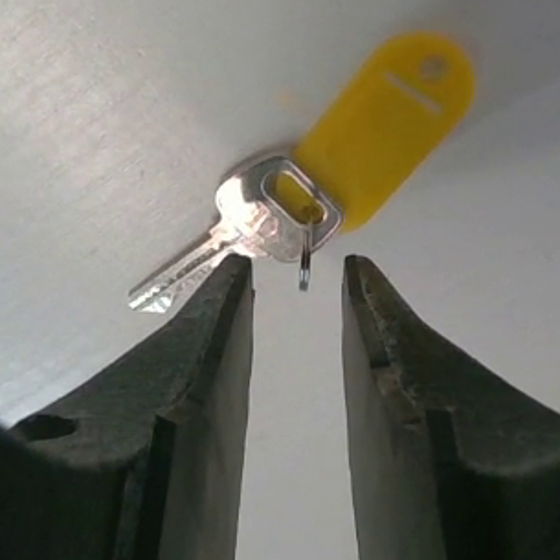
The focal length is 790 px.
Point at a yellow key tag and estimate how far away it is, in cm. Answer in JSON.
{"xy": [397, 111], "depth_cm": 15.5}
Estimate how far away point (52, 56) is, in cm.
14.4
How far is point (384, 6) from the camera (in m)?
0.143
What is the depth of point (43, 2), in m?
0.138
